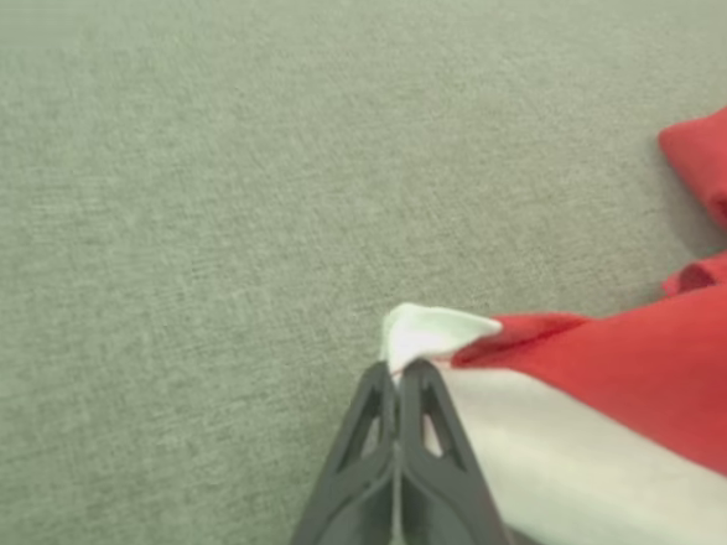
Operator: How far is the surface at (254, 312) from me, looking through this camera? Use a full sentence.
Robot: Along the camera's viewing axis, the surface at (254, 312) is 15.3 centimeters out.
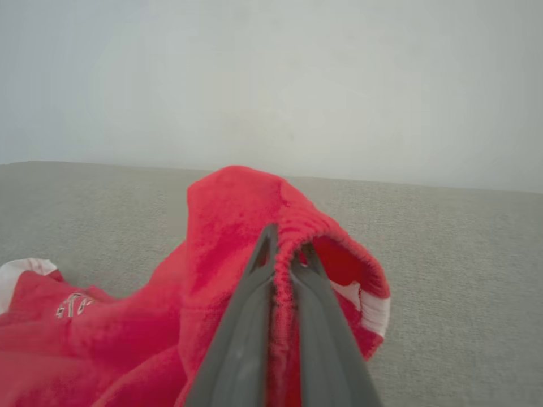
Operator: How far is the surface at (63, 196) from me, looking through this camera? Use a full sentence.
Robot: Along the camera's viewing axis, the surface at (63, 196) is 37.8 centimeters out.
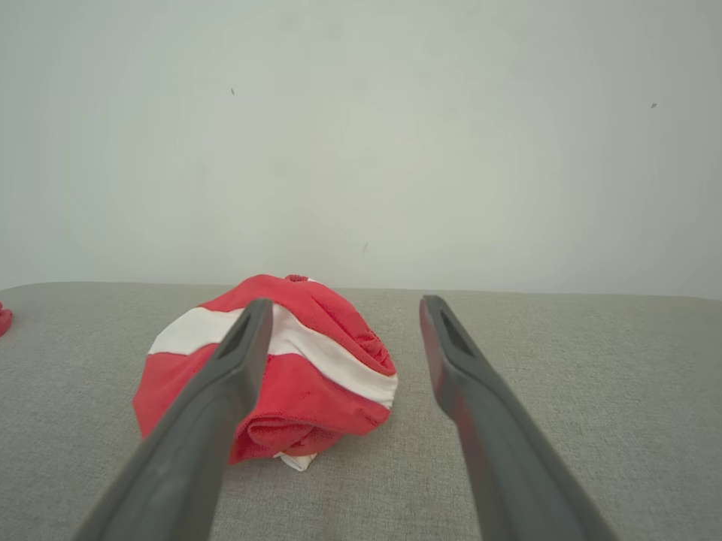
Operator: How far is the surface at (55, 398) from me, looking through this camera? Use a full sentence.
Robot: Along the camera's viewing axis, the surface at (55, 398) is 28.5 centimeters out.
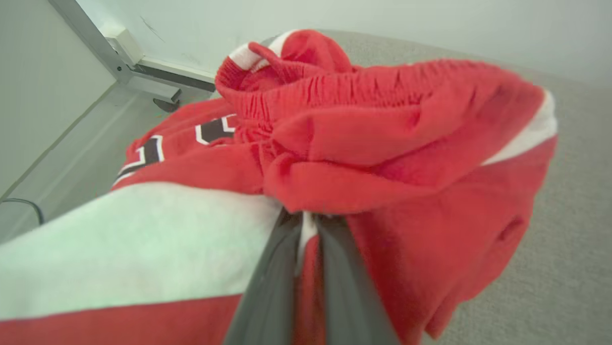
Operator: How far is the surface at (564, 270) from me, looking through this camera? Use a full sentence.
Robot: Along the camera's viewing axis, the surface at (564, 270) is 13.0 centimeters out.
